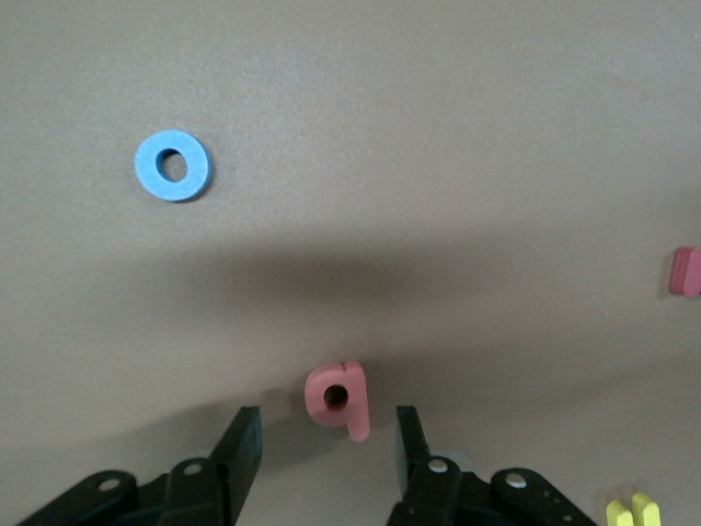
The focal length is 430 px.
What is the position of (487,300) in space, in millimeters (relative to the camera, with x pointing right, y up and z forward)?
(59, -14, 186)

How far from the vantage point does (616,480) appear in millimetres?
211

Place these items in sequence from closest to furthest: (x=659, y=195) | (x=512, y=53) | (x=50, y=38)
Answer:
(x=50, y=38) → (x=512, y=53) → (x=659, y=195)

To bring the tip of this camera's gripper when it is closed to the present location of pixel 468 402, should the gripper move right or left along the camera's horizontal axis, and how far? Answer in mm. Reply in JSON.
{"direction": "right", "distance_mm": 62}

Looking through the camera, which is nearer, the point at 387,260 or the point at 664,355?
the point at 387,260

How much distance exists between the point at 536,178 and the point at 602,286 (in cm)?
6.1

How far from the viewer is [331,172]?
0.167 meters

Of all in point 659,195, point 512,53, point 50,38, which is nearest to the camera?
point 50,38

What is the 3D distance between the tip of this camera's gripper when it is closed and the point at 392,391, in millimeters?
35

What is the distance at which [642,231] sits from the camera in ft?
0.637

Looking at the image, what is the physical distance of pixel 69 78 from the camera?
0.486 ft

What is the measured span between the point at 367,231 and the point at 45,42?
0.131m

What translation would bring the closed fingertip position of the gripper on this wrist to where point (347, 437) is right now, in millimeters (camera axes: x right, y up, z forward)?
(8, -12, 20)

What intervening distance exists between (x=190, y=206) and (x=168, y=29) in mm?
63

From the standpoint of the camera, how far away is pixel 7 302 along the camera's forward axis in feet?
0.508

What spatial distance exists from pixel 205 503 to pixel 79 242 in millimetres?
112

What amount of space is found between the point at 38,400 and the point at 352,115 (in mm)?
163

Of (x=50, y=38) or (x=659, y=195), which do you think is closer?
(x=50, y=38)

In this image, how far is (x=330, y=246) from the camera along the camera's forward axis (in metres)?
0.171

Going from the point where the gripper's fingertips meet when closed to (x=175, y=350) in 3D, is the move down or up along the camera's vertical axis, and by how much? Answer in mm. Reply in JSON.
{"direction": "up", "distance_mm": 30}

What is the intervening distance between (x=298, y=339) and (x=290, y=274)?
2.7 cm

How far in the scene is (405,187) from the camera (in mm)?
173

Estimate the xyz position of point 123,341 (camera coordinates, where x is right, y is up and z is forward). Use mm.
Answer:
(-89, -28, 163)

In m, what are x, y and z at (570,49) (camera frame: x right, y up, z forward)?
(0.091, 0.091, 0.176)

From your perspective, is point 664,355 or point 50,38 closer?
point 50,38

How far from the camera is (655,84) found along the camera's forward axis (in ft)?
0.607

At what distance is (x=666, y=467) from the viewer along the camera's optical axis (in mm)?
215
